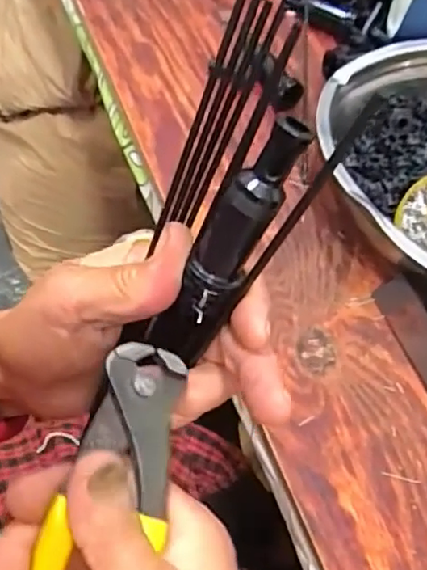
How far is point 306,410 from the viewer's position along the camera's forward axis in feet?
1.340

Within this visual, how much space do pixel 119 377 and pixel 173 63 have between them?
0.383 metres

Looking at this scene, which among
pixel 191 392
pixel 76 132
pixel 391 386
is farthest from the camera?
pixel 76 132

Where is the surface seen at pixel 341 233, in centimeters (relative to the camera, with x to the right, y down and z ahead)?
(9.5, -3.5, 47.5)

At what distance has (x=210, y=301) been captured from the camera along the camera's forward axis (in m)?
0.225

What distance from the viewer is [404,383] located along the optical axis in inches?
16.90

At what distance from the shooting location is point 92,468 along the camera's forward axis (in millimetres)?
201

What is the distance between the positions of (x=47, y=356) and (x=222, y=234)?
0.088 metres

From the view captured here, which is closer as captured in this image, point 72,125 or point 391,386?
point 391,386

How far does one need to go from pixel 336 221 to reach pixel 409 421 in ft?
0.526

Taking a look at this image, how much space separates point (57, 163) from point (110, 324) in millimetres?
828

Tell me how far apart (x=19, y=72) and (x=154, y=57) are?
1.622 ft

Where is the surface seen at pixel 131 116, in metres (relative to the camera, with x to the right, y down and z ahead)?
(-0.065, -0.129, 0.507)

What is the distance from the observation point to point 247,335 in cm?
22.2

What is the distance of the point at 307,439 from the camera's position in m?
0.399

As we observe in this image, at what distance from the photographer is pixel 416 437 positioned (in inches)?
16.19

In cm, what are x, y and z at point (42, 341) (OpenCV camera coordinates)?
(-6.9, 2.4, 24.3)

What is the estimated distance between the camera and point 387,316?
447 millimetres

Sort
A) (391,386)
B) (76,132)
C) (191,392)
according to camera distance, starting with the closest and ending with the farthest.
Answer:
1. (191,392)
2. (391,386)
3. (76,132)

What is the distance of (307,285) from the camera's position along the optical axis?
1.498ft

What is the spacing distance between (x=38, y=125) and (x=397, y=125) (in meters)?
0.669

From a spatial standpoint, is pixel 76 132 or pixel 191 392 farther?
pixel 76 132
